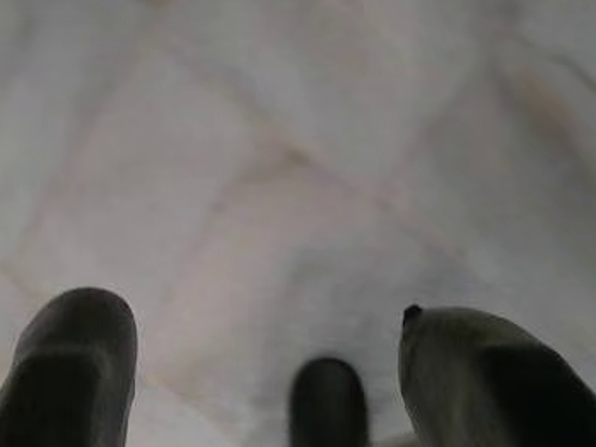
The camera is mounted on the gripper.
- dist point <168, 74> to point <420, 135> in inches? Round it.
- 10 inches
- please estimate depth for point <253, 311>
(Unit: inches) Round it.
- 25 inches
- How far away from the viewer does point <239, 268> sit in inches? Round it.
- 25 inches
